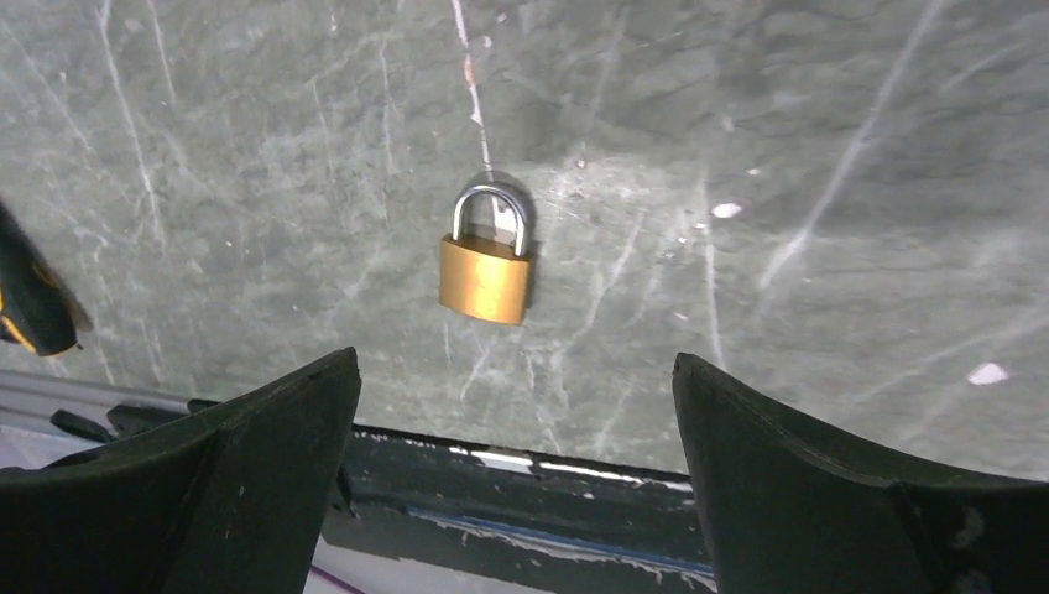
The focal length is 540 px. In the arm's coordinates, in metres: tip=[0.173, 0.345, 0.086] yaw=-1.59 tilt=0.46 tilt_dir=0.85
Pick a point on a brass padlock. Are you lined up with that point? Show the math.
Brass padlock: at (486, 266)
Where the gripper would land: (585, 247)
Error right in the image ≈ -0.035 m
Error up in the image ≈ -0.008 m
Image right, in the arm's axes = (cos(yaw), sin(yaw)) = (cos(-1.59), sin(-1.59)) = (-0.019, -1.000)
Image up, in the arm's axes = (-sin(yaw), cos(yaw)) = (1.000, -0.019)
Move = error right × image right + error up × image up = -0.035 × (-0.019, -1.000) + (-0.008) × (1.000, -0.019) = (-0.007, 0.035) m
Goal = tip + move = (0.173, 0.345) + (-0.007, 0.035) = (0.166, 0.380) m
Distance to move = √((-0.007)² + 0.035²) = 0.036 m
Lined up (within 0.02 m)? 0.036 ≥ 0.02, so no
